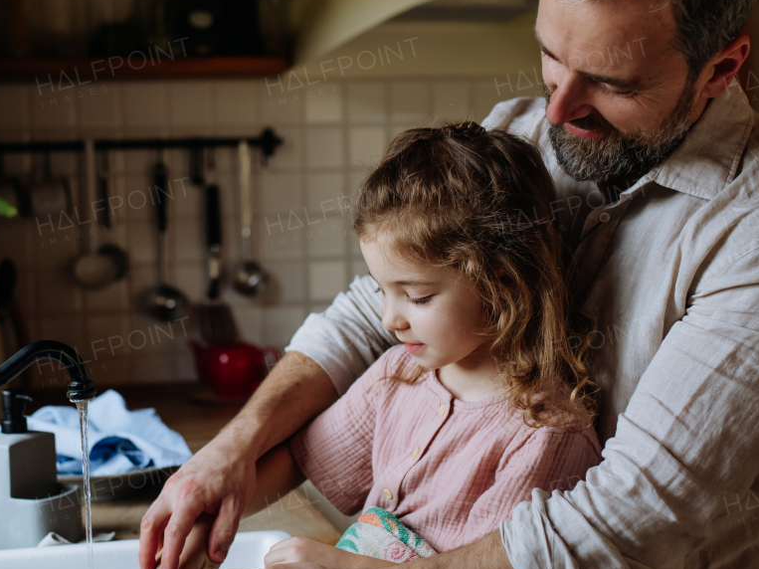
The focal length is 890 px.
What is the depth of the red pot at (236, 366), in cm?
214.1
